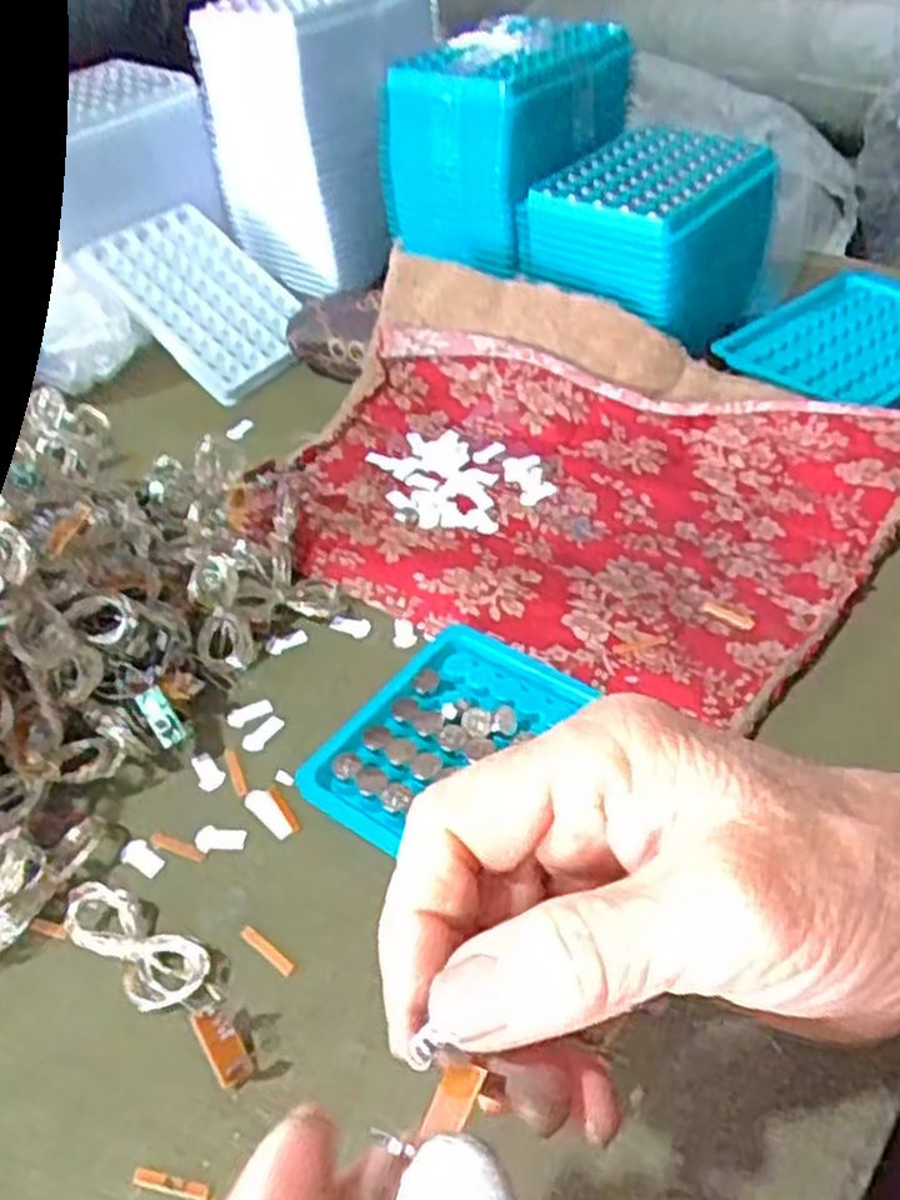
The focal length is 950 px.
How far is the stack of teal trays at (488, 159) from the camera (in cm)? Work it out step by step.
Edges: (507, 16), (507, 276)
Real span: about 15.1 cm
Span in pixels = 276 - 16 = 260 px
Distance from the camera = focal length * real span / span in pixels = 950 * 15.1 / 260 = 55.2 cm
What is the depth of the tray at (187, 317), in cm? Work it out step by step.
Edges: (126, 226), (276, 375)
Real span: about 12.4 cm
Span in pixels = sqrt((276 - 126)^2 + (375 - 226)^2) = 211 px
Distance from the camera = focal length * real span / span in pixels = 950 * 12.4 / 211 = 55.8 cm
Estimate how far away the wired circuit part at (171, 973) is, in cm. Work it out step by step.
Edges: (70, 892), (256, 1065)
Real span: about 7.8 cm
Span in pixels = sqrt((256 - 70)^2 + (1065 - 892)^2) = 254 px
Distance from the camera = focal length * real span / span in pixels = 950 * 7.8 / 254 = 29.2 cm
